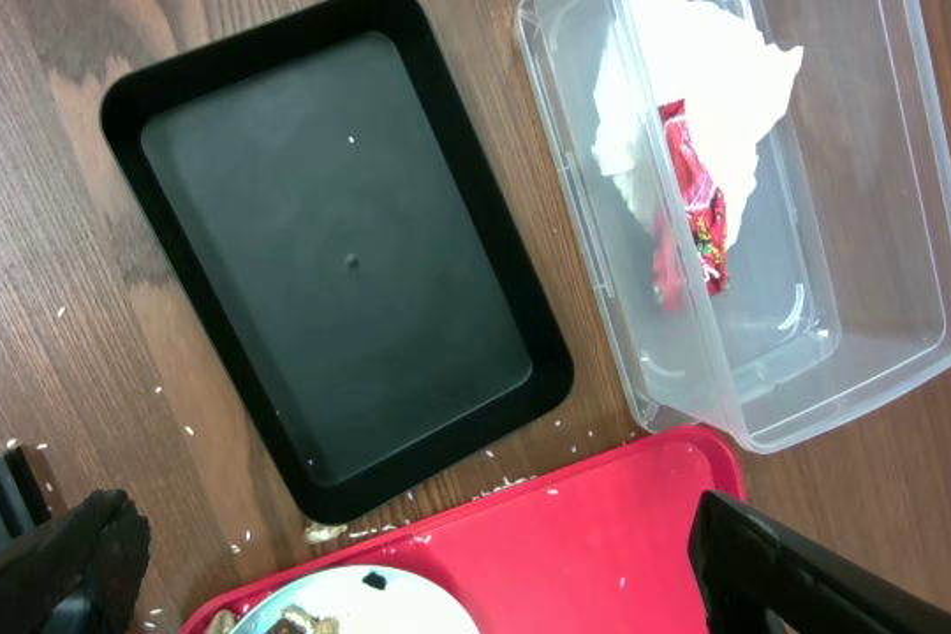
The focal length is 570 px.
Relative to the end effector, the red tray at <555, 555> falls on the right.
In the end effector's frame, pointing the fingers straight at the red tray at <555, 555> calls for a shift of 97 mm to the right and 254 mm down.
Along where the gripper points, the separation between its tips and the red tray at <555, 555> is 216 mm.
